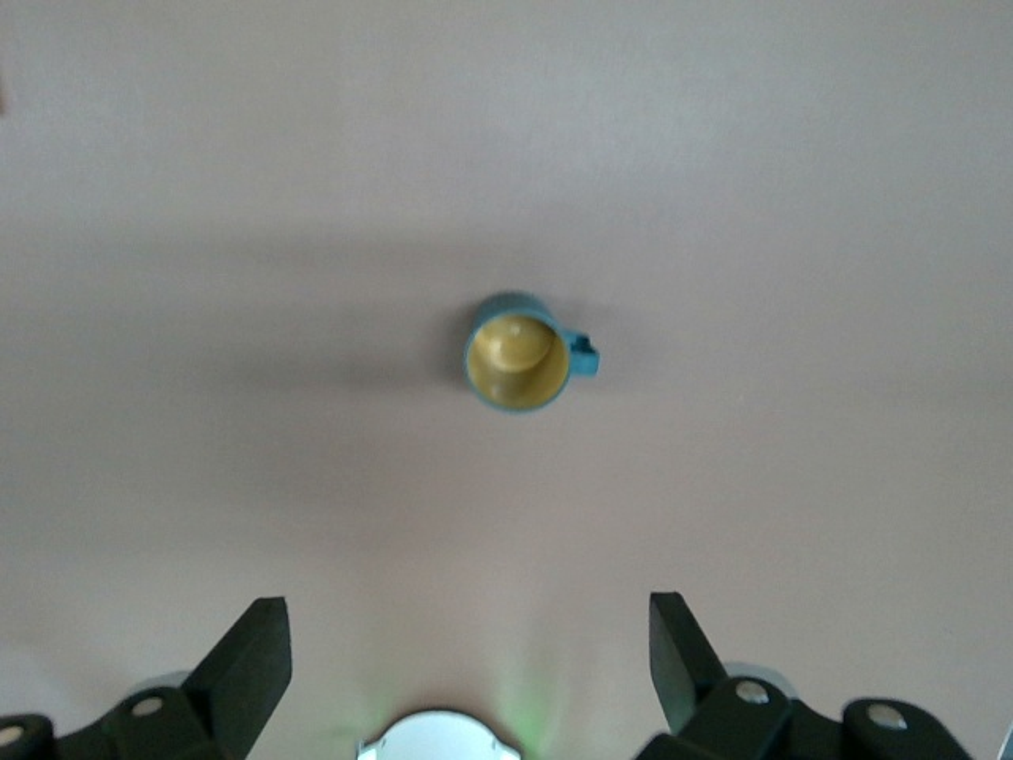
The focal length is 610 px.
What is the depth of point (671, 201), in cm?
51.4
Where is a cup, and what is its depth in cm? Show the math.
Location: (523, 357)
Edge pixels: (473, 321), (562, 389)
Span in pixels = sqrt((562 - 473)^2 + (389 - 321)^2) = 112 px
True span ≈ 9.4 cm
Depth = focal length * true span / span in pixels = 610 * 9.4 / 112 = 51.2 cm
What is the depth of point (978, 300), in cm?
54.6
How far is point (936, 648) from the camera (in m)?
0.676
